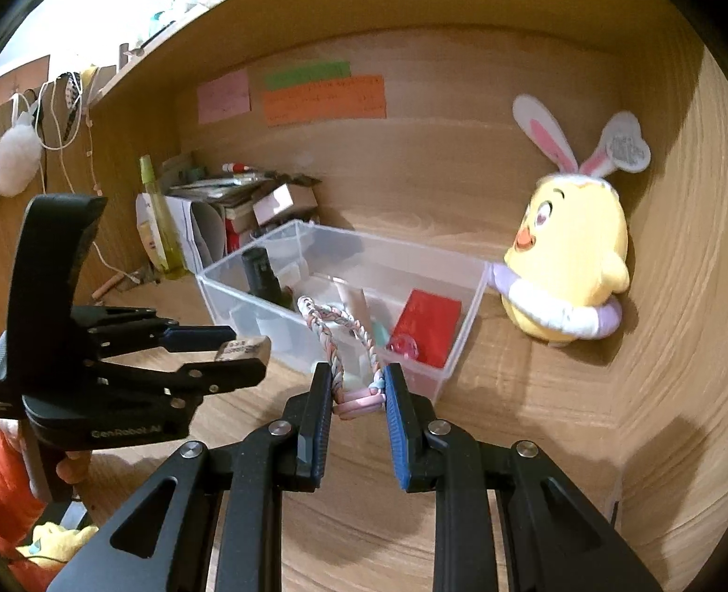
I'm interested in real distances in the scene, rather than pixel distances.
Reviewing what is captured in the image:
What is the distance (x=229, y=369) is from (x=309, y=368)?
0.105m

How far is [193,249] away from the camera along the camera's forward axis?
37.5 centimetres

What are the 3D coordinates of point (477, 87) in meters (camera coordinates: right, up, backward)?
(0.140, 0.254, -0.265)

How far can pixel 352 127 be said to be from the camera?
0.358m

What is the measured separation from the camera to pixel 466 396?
22.7 cm

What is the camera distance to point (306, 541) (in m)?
0.131

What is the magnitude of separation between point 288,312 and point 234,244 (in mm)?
265

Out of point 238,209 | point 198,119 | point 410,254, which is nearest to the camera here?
point 410,254

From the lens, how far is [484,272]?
255 mm

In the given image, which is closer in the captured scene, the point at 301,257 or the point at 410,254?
the point at 410,254

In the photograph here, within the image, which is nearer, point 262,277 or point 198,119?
point 262,277

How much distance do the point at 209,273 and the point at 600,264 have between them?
0.368 meters

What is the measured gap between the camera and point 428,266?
306mm

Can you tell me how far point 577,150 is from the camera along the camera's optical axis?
9.82 inches

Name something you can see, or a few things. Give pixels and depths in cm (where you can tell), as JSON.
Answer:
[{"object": "braided pastel bracelet", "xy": [333, 325]}, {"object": "green bottle", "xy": [155, 219], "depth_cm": 35.7}]

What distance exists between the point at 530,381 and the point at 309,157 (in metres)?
0.418

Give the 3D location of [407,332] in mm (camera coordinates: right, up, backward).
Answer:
(40, -33, -262)

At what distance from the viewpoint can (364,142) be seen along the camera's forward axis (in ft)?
1.194
